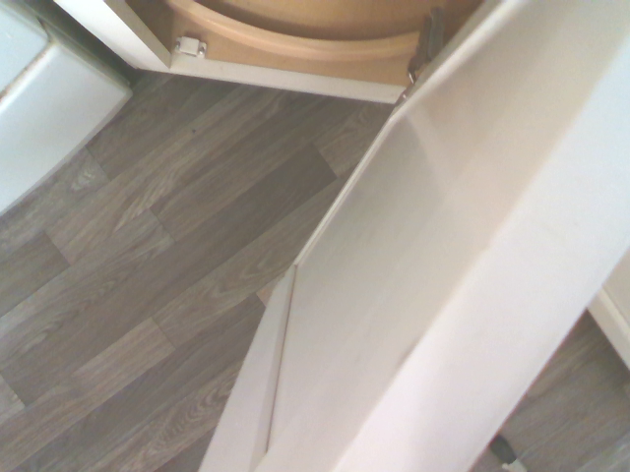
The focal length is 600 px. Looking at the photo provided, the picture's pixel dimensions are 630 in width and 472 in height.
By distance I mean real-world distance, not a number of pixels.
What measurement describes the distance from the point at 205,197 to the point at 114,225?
0.449ft

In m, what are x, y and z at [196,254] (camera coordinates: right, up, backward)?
(-0.175, -0.033, -0.872)

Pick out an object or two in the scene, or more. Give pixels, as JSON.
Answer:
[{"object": "door", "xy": [443, 247]}]

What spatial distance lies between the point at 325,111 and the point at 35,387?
1.917 feet

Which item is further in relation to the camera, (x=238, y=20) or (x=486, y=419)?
(x=238, y=20)

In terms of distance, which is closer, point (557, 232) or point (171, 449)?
point (557, 232)

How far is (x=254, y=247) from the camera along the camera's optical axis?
87.3 cm

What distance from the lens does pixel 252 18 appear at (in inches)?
29.24

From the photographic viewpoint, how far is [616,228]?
0.102 m

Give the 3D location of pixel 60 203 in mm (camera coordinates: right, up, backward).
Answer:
(-368, 41, -866)

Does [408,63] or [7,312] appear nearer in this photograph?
[408,63]

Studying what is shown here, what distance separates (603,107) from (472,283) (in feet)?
0.125

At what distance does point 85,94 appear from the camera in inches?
26.68

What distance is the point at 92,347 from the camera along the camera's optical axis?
87.7cm

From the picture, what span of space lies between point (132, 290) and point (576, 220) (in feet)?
2.742

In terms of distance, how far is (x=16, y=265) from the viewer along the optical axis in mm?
870

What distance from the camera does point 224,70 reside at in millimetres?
781

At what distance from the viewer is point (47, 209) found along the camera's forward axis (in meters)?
0.866
